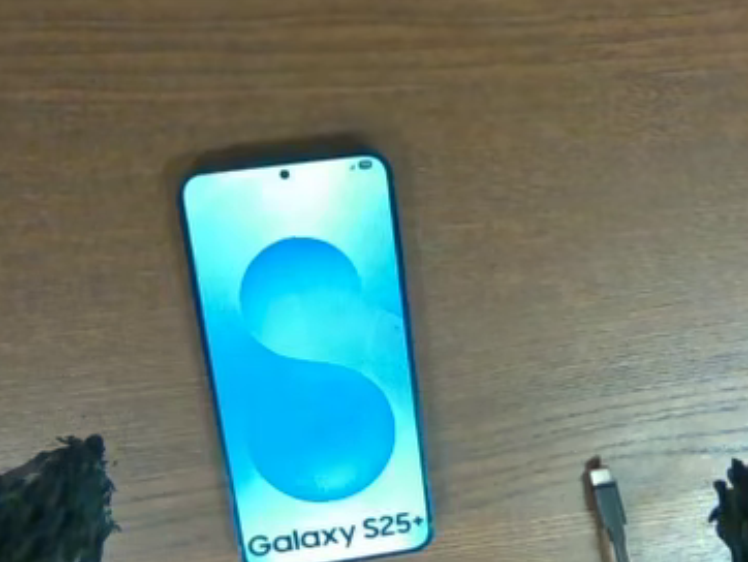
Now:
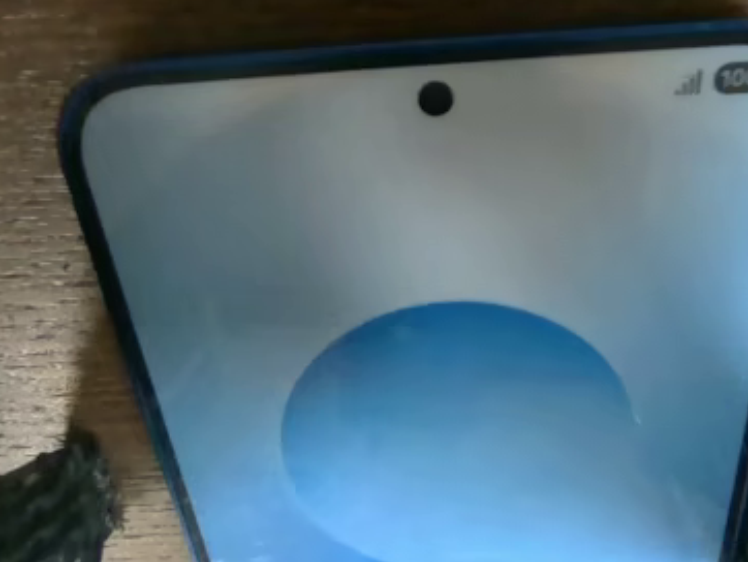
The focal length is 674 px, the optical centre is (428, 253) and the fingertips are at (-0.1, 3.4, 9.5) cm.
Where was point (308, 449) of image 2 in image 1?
[248, 298]
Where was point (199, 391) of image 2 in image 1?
[212, 276]
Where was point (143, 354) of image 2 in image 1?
[195, 264]
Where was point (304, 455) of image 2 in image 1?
[246, 301]
